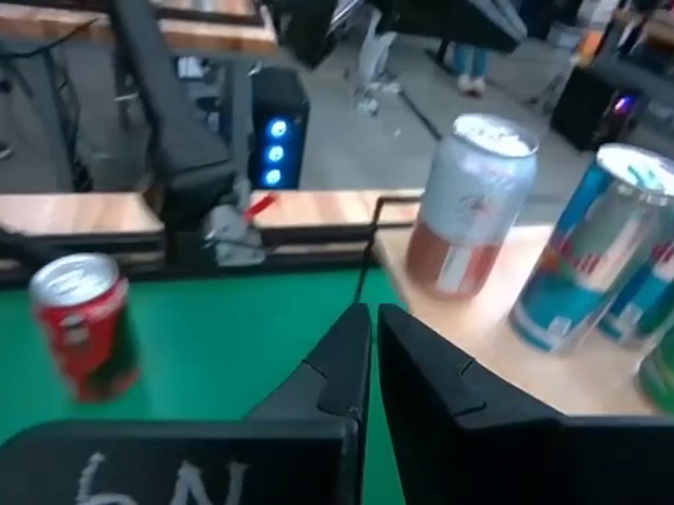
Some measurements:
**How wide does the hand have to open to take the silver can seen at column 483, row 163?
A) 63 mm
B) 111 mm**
A) 63 mm

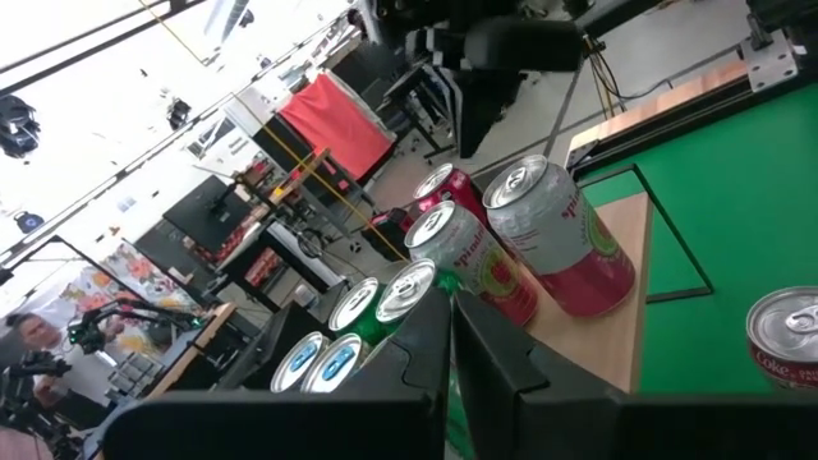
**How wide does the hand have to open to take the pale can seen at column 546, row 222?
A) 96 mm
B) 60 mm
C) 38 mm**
B) 60 mm

